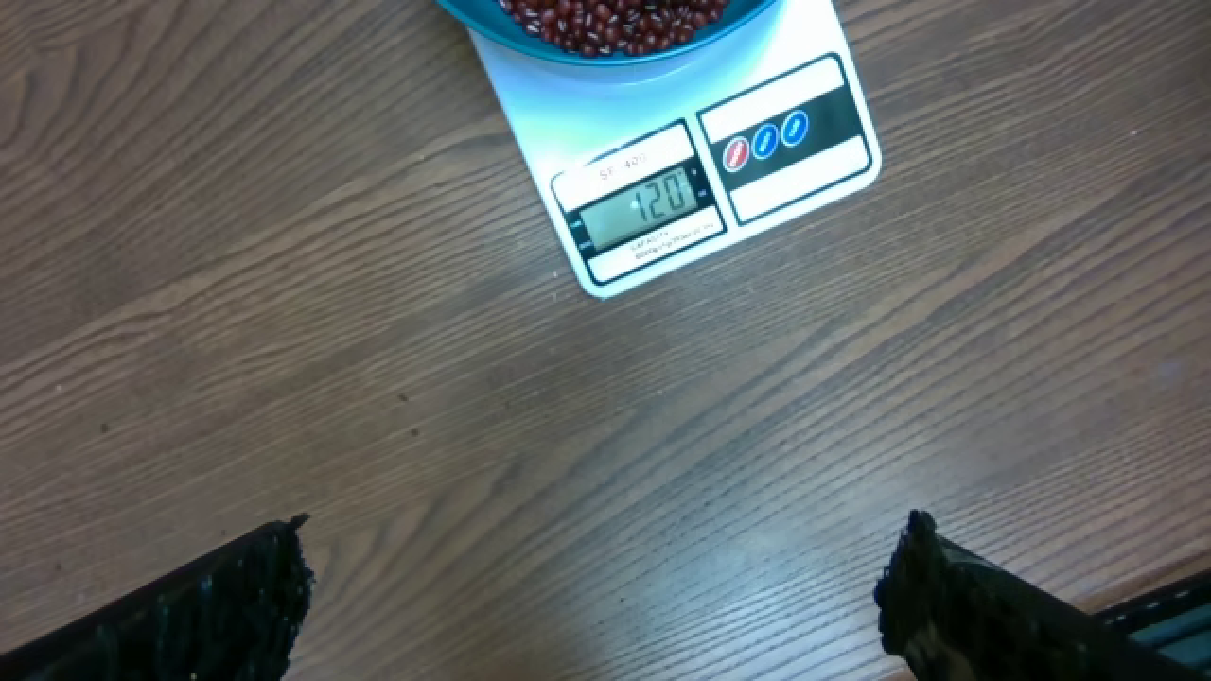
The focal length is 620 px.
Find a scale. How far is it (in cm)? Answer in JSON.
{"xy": [687, 148], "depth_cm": 28.1}
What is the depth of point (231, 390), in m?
0.32
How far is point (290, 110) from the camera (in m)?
0.30
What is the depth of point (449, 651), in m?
0.34
